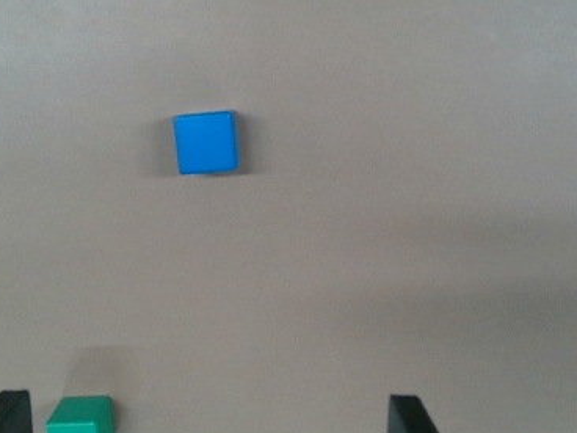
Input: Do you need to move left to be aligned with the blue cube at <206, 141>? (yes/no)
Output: Yes
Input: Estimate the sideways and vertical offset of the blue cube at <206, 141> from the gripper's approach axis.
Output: Left 2.8 centimeters, up 5.8 centimeters
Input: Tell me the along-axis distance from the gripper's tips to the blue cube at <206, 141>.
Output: 36.2 centimeters
